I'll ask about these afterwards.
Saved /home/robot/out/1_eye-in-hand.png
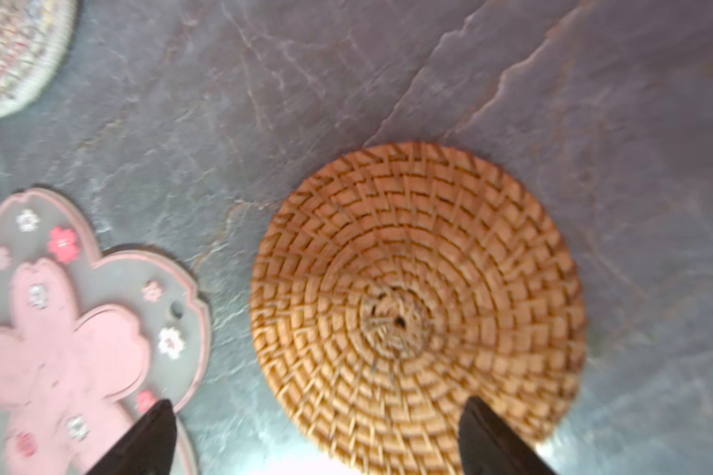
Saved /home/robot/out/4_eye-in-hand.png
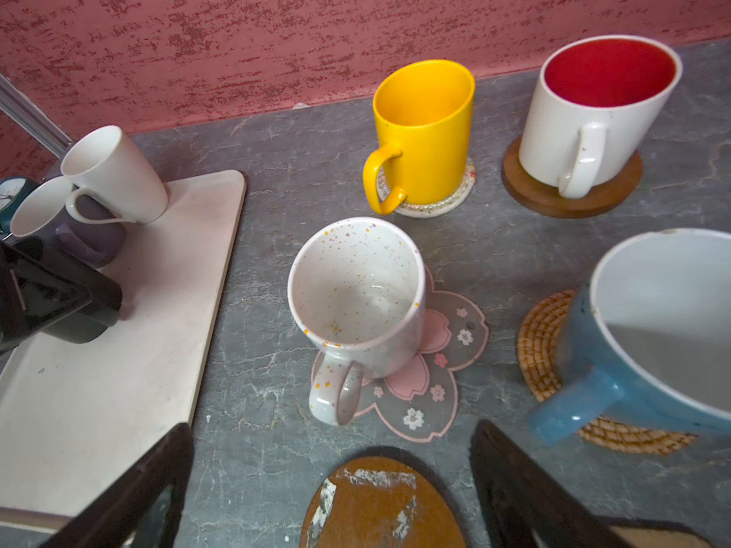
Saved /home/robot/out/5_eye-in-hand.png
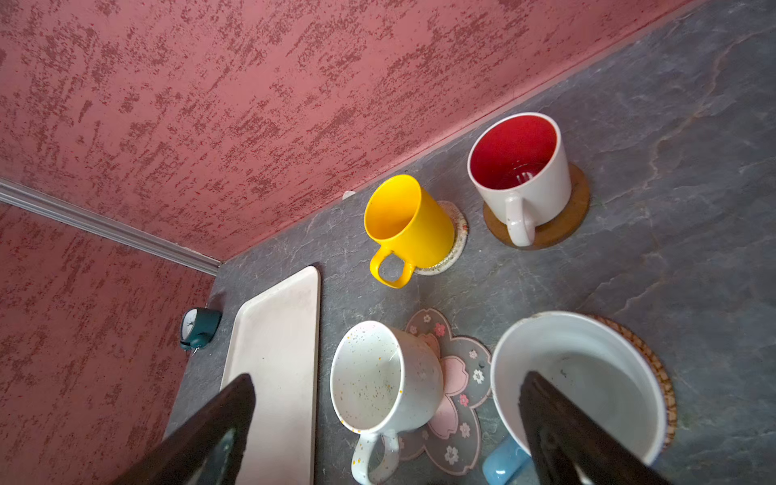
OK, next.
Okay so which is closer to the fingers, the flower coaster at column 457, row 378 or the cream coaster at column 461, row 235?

the flower coaster

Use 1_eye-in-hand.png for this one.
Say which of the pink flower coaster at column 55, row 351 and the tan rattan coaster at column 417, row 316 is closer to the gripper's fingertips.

the tan rattan coaster

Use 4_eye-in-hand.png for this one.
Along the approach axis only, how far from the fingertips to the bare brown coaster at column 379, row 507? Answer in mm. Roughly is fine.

54 mm

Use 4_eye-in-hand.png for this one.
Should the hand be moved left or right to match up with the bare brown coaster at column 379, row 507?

right

